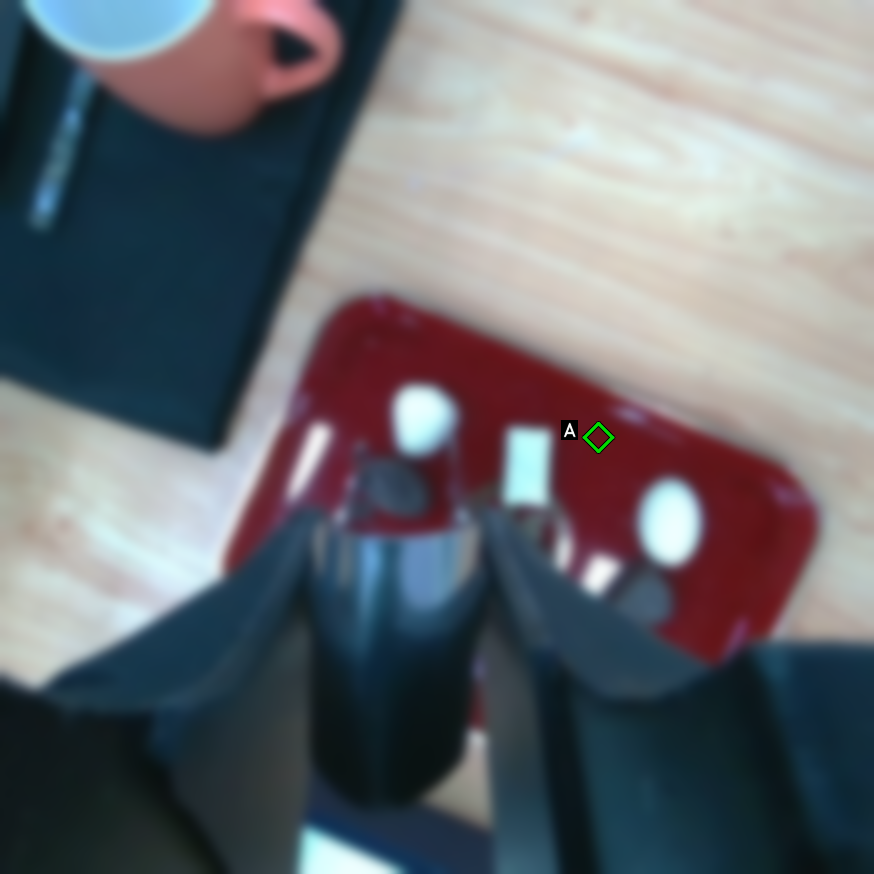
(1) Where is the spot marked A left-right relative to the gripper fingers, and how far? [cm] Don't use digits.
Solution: right by nine centimetres
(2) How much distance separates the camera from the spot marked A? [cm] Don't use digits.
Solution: thirty-six centimetres
